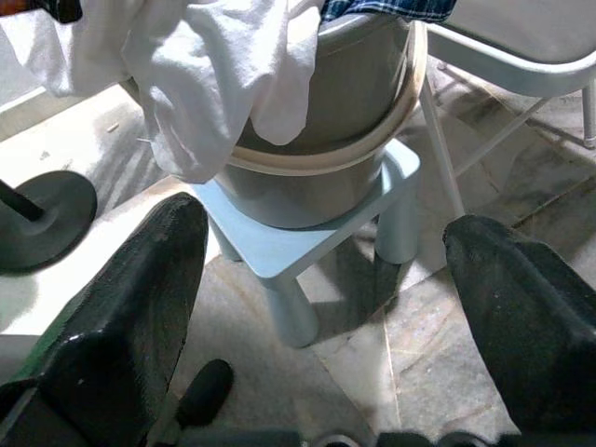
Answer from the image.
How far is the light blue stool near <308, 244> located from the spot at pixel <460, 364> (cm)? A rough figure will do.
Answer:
They're about 39 cm apart.
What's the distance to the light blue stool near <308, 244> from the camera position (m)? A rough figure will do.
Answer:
About 0.52 m.
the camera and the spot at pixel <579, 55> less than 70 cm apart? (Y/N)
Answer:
Y
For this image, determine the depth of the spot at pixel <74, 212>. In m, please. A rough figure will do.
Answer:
The camera is 0.97 m from the spot at pixel <74, 212>.
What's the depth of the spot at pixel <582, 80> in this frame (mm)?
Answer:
Somewhere near 438 mm.
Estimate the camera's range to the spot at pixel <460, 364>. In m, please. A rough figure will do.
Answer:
0.66 m, roughly.
